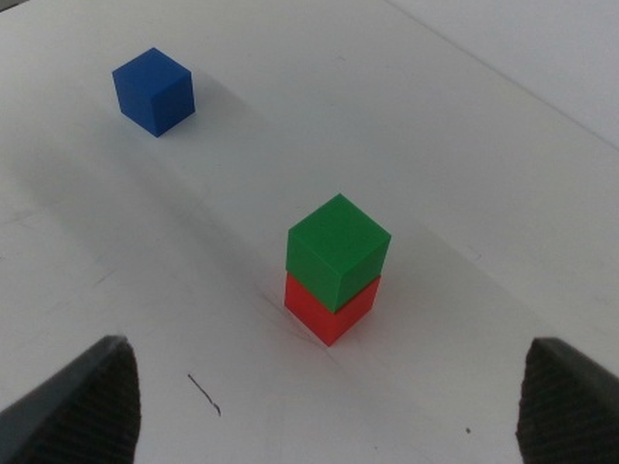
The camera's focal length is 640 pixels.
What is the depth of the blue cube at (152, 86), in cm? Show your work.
Real size ≈ 6.9 cm
Edge pixels: (134, 59), (177, 123)
Apparent size = sqrt((177 - 134)^2 + (123 - 59)^2) = 77 px
Depth = focal length * real size / apparent size = 640 * 6.9 / 77 = 57.4 cm
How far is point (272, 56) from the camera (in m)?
0.668
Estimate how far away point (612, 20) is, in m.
0.588
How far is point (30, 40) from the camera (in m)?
0.664
